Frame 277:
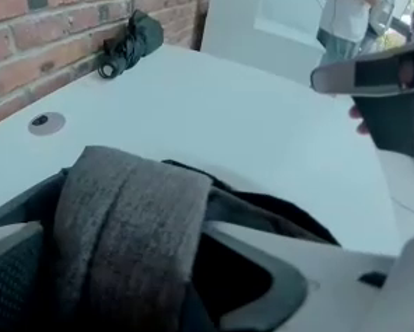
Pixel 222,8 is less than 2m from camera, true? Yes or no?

Yes

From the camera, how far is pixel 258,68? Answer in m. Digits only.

1.095

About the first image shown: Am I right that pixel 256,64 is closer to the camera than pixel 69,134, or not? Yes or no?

No

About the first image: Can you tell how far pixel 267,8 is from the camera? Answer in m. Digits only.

1.148

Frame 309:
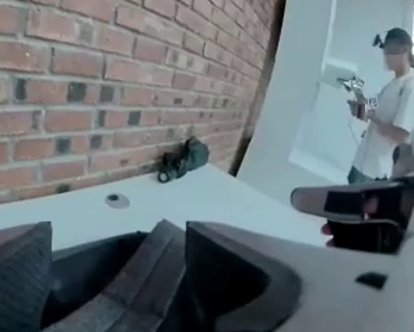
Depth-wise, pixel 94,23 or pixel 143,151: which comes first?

pixel 94,23

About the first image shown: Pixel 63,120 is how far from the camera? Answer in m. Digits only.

0.255

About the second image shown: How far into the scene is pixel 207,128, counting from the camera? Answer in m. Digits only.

0.905

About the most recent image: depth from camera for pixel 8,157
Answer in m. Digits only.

0.269

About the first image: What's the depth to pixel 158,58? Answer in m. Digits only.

0.480

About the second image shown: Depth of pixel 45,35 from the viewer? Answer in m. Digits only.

0.227

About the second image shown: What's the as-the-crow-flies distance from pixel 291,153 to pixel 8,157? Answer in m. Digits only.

1.305

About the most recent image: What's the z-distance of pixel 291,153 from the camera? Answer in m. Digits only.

1.277

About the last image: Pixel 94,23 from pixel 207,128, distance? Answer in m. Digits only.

0.652

